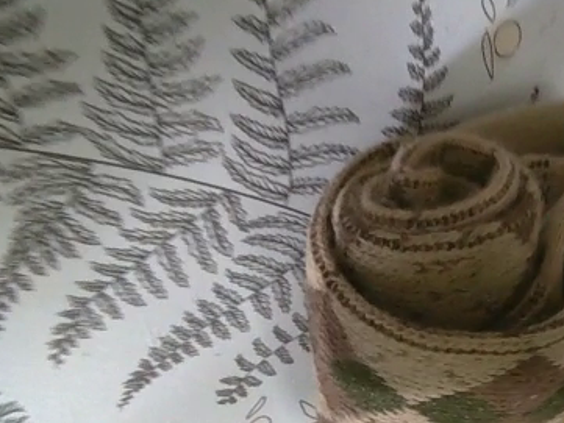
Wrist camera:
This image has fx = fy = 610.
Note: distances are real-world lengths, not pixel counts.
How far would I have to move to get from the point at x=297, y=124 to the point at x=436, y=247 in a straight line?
Just about 4.0cm.

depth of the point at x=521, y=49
Around 12.6cm.

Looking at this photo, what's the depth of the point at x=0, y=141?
The depth is 9.9cm.

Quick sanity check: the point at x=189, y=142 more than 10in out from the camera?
no

